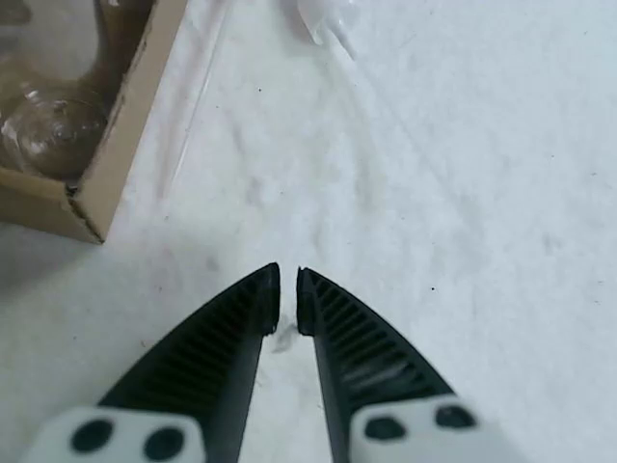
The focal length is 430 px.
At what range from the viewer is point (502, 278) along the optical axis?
23.1 cm

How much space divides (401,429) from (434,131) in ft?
0.639

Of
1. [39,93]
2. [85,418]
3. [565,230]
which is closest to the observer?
[85,418]

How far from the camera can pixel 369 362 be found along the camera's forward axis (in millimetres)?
98

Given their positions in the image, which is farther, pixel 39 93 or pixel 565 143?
pixel 565 143

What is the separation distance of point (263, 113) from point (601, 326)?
0.215 m

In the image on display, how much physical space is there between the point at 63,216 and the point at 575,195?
0.265 metres

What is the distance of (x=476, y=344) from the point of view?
215 millimetres

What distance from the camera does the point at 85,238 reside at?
0.554 feet

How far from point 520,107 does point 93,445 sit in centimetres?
27.6

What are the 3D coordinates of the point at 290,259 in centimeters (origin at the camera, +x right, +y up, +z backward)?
(-1.2, -1.3, -19.8)

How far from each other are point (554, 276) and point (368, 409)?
200 millimetres

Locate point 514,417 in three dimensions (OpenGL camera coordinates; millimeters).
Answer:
(95, -89, -211)

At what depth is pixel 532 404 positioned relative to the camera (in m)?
0.215

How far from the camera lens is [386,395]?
0.088 metres

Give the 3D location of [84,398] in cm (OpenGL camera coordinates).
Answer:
(-8.6, -6.1, -16.0)

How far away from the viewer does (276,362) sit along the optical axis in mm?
186

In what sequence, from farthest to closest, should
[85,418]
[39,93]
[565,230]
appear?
[565,230], [39,93], [85,418]

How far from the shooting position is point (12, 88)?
172 mm

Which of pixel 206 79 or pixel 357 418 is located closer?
pixel 357 418

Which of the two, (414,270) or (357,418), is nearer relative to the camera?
(357,418)

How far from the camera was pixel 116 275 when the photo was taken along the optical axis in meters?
0.176

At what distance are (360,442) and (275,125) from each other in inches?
6.60
